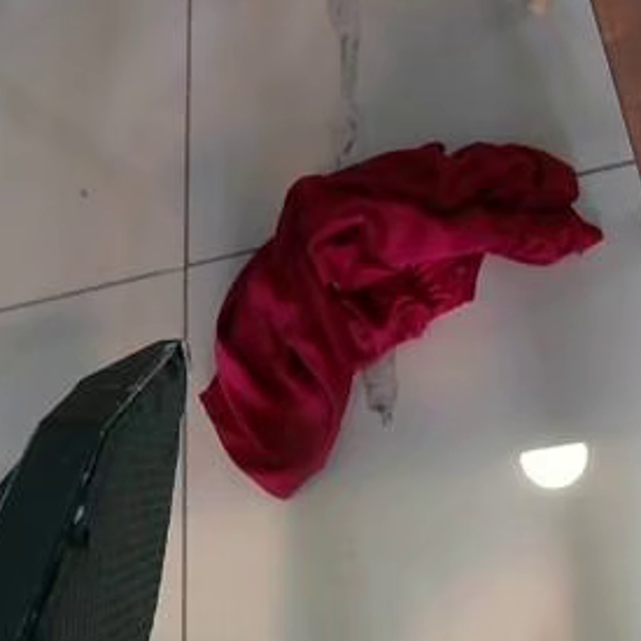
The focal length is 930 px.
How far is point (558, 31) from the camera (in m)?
0.900
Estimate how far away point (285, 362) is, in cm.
82.8
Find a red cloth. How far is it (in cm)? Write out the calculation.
Location: (378, 245)
Edge pixels: (207, 409), (526, 147)
Apparent span = √((526 - 207)² + (409 - 147)²) = 413 px
Physical span ≈ 37.9 cm
Distance from the camera = focal length · physical span / apparent span = 930 · 37.9 / 413 = 85.3 cm
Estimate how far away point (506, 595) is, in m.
0.721
